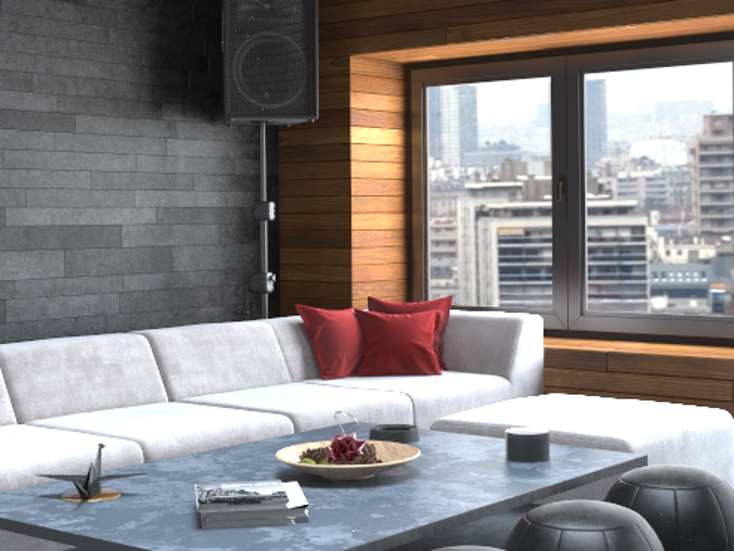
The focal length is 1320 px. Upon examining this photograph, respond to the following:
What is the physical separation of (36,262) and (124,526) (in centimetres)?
300

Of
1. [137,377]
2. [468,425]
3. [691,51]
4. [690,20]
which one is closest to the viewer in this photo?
[468,425]

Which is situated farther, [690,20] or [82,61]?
[82,61]

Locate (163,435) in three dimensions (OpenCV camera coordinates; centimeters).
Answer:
(-65, 51, 429)

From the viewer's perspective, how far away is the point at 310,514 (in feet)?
10.3

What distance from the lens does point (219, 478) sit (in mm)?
3603

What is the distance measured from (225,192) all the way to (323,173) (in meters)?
0.52

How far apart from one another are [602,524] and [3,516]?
1.41 meters

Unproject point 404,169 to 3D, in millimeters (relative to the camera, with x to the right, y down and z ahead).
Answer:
(200, -570, 7044)

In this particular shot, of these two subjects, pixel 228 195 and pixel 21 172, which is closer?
pixel 21 172

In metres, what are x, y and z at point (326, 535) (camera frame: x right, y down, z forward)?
(-0.09, 0.57, 2.95)

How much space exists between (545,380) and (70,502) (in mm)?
3105

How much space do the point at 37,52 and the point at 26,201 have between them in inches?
25.9

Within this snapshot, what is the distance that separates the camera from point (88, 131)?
606 cm

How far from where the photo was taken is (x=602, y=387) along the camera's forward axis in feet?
19.1

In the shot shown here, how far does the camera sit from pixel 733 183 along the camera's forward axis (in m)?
5.89

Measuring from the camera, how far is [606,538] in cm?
293

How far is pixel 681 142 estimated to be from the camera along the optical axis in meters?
6.05

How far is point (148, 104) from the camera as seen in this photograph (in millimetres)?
6328

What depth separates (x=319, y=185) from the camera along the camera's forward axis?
270 inches

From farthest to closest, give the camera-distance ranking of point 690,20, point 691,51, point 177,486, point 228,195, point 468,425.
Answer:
point 228,195 > point 691,51 > point 690,20 > point 468,425 > point 177,486

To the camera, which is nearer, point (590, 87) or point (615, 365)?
point (615, 365)

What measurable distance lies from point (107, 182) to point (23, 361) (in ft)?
5.29
